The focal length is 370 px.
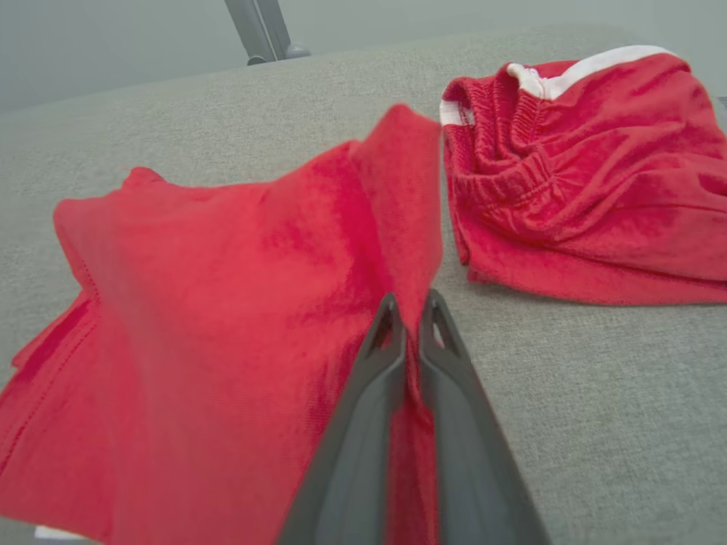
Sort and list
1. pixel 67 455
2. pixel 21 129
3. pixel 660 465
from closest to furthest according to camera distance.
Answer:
1. pixel 660 465
2. pixel 67 455
3. pixel 21 129

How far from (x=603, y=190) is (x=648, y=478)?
0.122 metres

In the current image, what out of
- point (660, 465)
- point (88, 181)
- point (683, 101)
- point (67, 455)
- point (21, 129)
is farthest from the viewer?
point (21, 129)

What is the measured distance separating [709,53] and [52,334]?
92.5 centimetres

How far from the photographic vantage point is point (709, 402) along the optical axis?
0.463ft

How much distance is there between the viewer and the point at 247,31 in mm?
581

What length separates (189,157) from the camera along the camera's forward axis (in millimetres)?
270

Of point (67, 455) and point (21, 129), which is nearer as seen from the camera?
point (67, 455)

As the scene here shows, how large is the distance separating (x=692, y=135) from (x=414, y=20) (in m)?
0.497

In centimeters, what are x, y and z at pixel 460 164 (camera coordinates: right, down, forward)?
(5.1, -5.6, 19.1)

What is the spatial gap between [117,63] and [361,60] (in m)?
0.512

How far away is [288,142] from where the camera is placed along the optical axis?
0.263 m

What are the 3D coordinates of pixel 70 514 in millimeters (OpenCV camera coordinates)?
(-112, 93, 148)

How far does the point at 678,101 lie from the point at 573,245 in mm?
115

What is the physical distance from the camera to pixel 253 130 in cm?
27.7

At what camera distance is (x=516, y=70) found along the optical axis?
0.198 m

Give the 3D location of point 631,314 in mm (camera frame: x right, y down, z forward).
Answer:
(126, 20, 165)

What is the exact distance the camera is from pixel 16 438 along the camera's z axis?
0.532 ft

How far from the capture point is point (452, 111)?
0.753 ft

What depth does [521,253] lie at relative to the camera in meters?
0.174

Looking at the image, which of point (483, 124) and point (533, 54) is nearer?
point (483, 124)

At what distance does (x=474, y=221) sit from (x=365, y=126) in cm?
12.1
